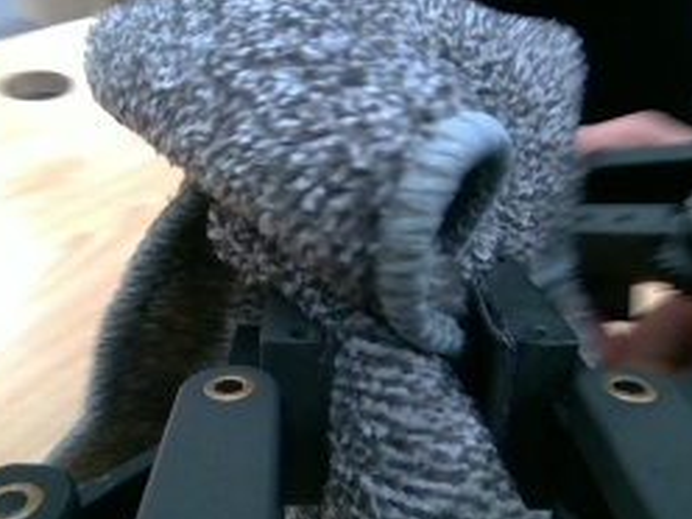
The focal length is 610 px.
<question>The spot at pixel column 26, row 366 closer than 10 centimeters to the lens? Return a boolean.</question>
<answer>False</answer>
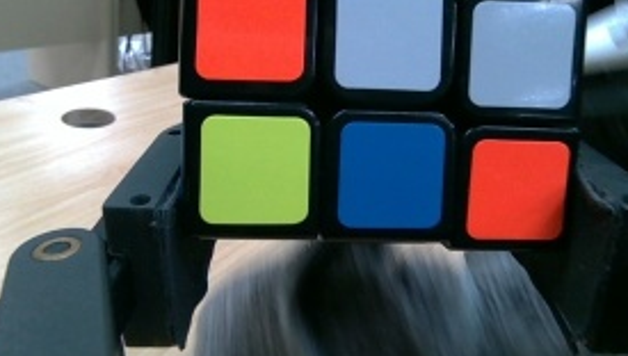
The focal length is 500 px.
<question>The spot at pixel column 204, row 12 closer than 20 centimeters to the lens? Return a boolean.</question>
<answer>True</answer>
